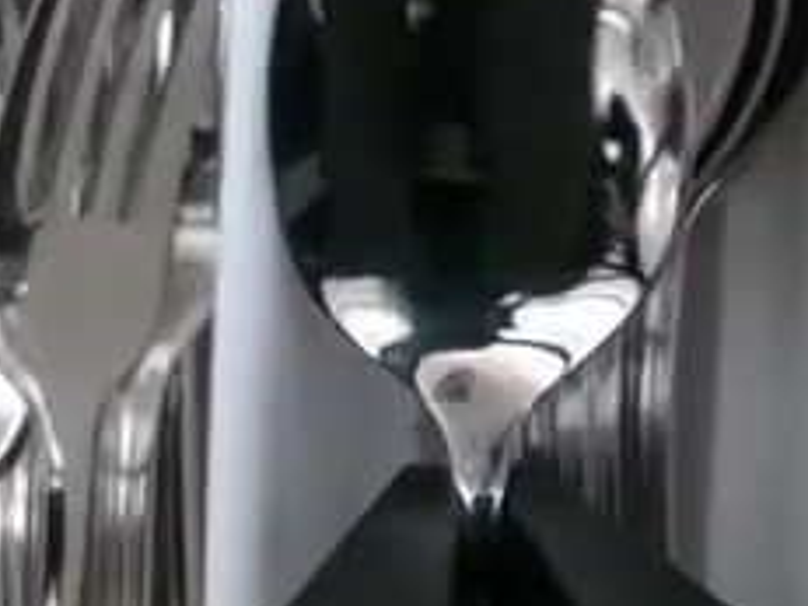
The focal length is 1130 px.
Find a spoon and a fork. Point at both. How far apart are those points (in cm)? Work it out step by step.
Spoon: at (477, 43), depth ≈ 9.7 cm
Fork: at (89, 317), depth ≈ 12.0 cm
Difference across the image ≈ 4.5 cm
Depth difference = 12.0 − 9.7 = 2.3 cm
Distance = √(difference across the image² + depth difference²) = √(4.5² + 2.3²) = 5.1 cm
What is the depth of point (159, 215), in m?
0.119
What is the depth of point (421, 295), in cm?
9.9
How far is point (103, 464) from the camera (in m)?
0.120
